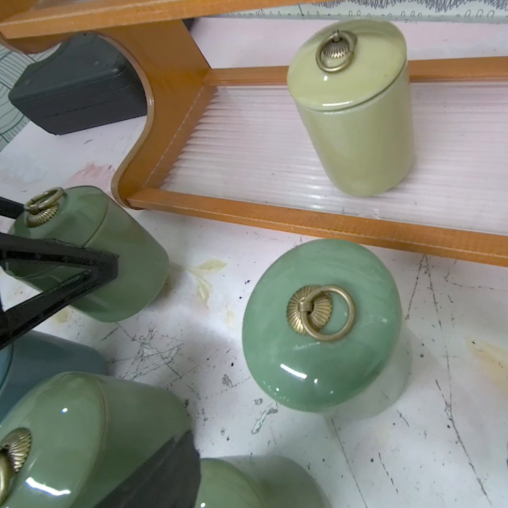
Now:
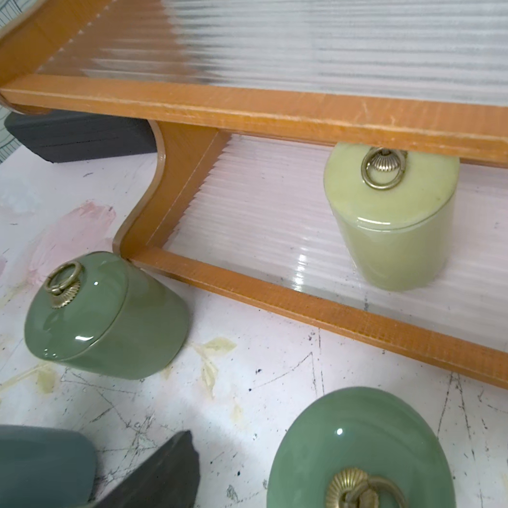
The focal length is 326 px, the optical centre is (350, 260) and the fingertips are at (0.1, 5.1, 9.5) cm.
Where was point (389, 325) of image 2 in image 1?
[361, 221]
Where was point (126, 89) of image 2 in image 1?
[103, 2]
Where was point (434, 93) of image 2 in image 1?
out of view
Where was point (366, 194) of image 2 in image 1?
[322, 81]
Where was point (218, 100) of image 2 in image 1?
out of view
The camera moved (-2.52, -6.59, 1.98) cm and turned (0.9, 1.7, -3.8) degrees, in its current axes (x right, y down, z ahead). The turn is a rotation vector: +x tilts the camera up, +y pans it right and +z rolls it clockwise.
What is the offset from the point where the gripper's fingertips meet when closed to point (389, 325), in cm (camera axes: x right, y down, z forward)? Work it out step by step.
In image 1: (361, 221)
Lens distortion: small, but non-square pixels can throw off triangulation
Depth ~ 23.1 cm
Right of the camera ~ 2.7 cm
Down from the camera ~ 4.2 cm
From the fingertips = (right, down, depth) - fingertips = (2.7, 4.2, 23.1) - (0.1, 5.1, 9.5) = (2.6, -0.9, 13.6) cm
Would closing now pinch that exact spot? no
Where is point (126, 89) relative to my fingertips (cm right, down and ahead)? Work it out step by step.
In image 1: (103, 2)
Lens distortion: small, but non-square pixels can throw off triangulation
Depth ~ 17.4 cm
Right of the camera ~ -12.0 cm
Down from the camera ~ -8.5 cm
From the fingertips = (right, down, depth) - fingertips = (-12.0, -8.5, 17.4) - (0.1, 5.1, 9.5) = (-12.1, -13.6, 7.9) cm
Would closing now pinch that exact spot? no
